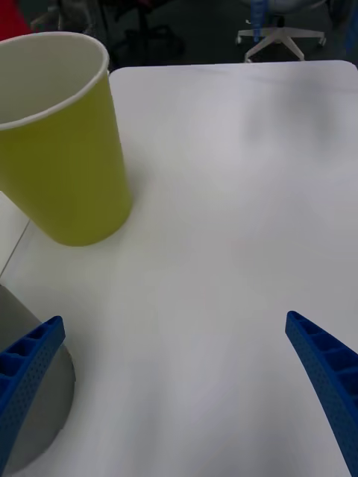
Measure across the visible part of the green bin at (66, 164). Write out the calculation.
True size ≈ 28.8 cm
Opposite edges: (39, 33), (74, 246)
Size in the image = √((74 − 39)² + (246 − 33)²) = 216 px
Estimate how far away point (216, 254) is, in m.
0.425
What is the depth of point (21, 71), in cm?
39.4
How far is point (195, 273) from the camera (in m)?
0.412
